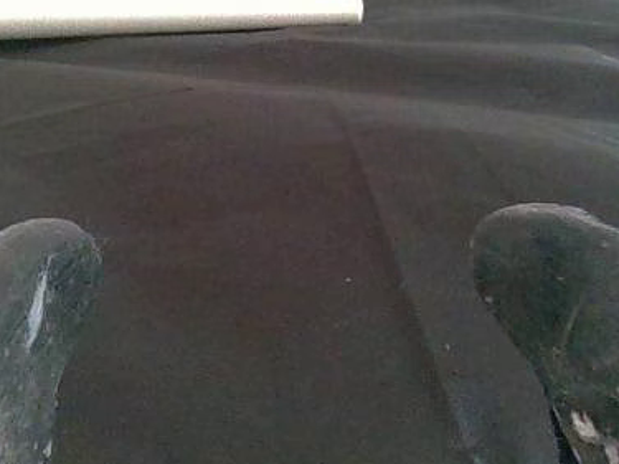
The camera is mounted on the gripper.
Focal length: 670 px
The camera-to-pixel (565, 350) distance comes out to 8.7 cm.
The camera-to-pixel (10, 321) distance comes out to 6.9 cm.
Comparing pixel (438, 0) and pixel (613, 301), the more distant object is pixel (438, 0).
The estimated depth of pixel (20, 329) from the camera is 7.0 cm.
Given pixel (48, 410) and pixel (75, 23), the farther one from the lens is pixel (75, 23).
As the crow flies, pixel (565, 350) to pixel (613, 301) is 1.1 cm.
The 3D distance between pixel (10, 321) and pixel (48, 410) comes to 1.5 cm.
